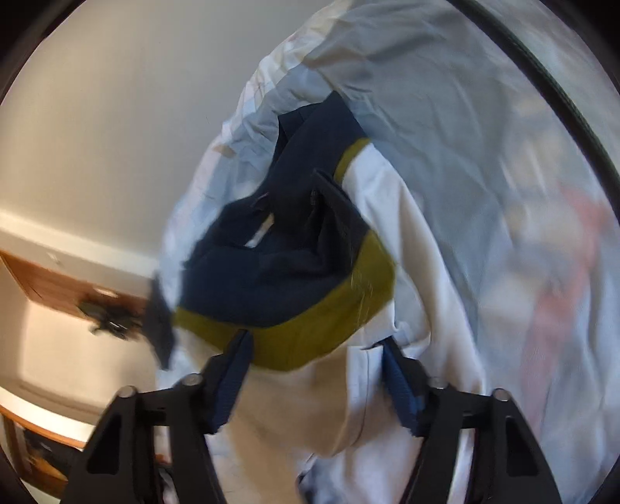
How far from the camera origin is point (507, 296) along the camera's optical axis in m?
0.081

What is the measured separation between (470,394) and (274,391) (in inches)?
4.05

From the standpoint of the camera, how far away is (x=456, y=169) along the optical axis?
0.112 meters

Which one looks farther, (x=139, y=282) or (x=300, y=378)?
(x=139, y=282)

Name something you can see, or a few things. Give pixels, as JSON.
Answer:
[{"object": "olive band", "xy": [310, 333]}]

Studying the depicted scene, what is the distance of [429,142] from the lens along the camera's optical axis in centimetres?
12.8

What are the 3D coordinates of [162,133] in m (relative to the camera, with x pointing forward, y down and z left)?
(0.558, -0.430, 0.477)

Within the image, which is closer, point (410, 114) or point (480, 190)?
point (480, 190)

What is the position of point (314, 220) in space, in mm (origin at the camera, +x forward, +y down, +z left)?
(159, -33, -1)

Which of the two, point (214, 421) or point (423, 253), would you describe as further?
point (423, 253)

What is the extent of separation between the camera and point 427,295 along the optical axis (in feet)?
0.333

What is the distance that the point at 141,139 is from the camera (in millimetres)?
549

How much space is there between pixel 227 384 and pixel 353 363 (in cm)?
5.2

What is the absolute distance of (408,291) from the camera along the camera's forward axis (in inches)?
4.03

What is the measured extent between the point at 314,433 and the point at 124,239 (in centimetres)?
125.2

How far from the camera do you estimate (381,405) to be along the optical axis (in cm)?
9.8

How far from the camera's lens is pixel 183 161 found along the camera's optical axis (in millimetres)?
670

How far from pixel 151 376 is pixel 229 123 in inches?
92.31
